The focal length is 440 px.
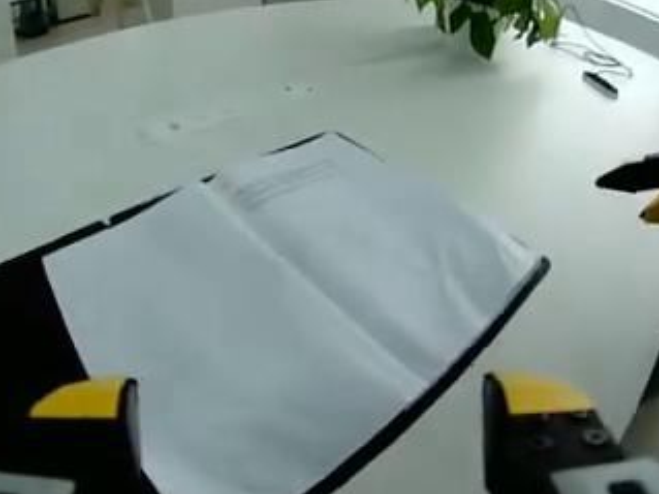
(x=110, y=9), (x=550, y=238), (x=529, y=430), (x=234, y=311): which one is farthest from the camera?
(x=110, y=9)

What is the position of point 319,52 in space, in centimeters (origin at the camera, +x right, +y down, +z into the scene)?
(-1.9, -38.2, 79.9)

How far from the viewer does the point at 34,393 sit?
248 millimetres

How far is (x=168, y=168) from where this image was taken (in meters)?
0.464

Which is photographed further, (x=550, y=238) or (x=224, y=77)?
(x=224, y=77)

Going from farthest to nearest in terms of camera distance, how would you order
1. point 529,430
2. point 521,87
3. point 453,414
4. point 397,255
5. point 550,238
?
1. point 521,87
2. point 550,238
3. point 397,255
4. point 453,414
5. point 529,430

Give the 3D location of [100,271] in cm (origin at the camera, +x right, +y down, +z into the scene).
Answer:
(-19.7, 2.7, 34.0)

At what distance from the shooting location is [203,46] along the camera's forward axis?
0.793 metres

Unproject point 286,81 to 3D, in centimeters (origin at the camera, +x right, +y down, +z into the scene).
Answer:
(-7.0, -26.7, 66.9)

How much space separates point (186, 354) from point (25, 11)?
182.64 inches

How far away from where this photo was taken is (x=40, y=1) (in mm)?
3101

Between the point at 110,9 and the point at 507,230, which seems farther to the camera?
the point at 110,9

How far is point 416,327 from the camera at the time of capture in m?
0.321

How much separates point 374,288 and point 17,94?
0.709 m

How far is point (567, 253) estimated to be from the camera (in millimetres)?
408

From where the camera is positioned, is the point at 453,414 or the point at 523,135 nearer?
the point at 453,414

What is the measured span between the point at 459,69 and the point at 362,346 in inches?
27.29

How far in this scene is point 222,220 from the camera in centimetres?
39.3

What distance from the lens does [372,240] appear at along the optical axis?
38.9 centimetres

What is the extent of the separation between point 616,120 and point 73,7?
4997 millimetres

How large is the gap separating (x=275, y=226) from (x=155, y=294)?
125 millimetres

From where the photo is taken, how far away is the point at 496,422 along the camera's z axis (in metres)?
0.091

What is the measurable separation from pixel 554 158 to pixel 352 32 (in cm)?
61.3
